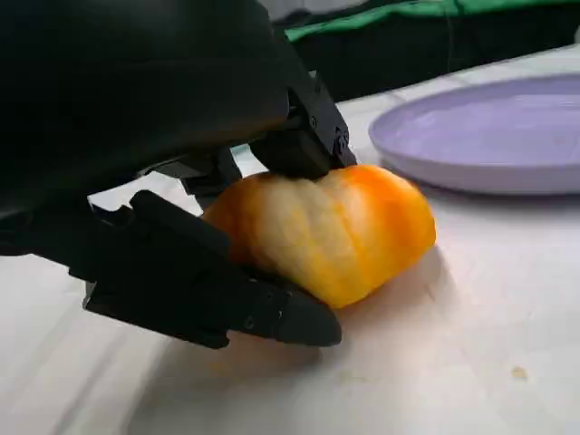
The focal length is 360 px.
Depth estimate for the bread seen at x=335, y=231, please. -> 0.119 metres
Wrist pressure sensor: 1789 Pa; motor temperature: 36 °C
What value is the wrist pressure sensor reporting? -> The wrist pressure sensor is reporting 1789 Pa.
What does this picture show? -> A black robotic gripper holds an orange and cream bread-like object over a white surface, with a purple plate nearby.
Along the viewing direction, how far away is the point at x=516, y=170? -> 0.162 metres
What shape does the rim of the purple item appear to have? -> Rounded, like a circle or oval
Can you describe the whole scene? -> A black gripper reaches in from the left and grasps a rounded orange and cream item that looks like a bread roll. A light purple plate sits on the white surface at the right. Behind them is a dark area with a strip of green along its top.
